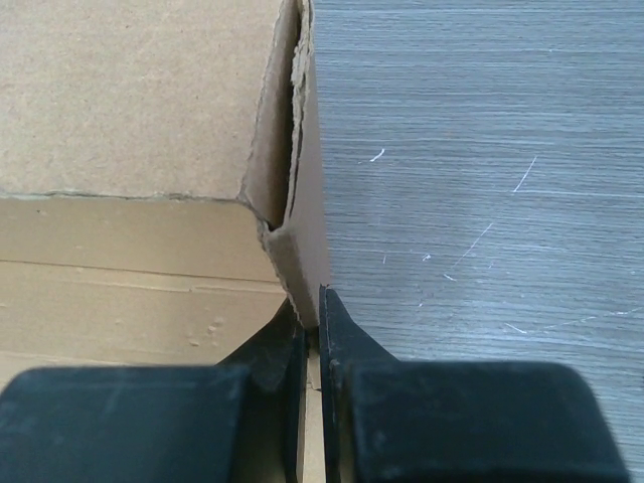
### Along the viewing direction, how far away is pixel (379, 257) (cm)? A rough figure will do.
24 cm or so.

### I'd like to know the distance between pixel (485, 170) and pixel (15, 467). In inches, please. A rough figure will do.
Just about 10 in.

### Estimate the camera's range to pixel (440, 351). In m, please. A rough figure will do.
Around 0.23 m.

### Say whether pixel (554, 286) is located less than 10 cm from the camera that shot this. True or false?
False.

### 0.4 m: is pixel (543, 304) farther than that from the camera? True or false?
False.

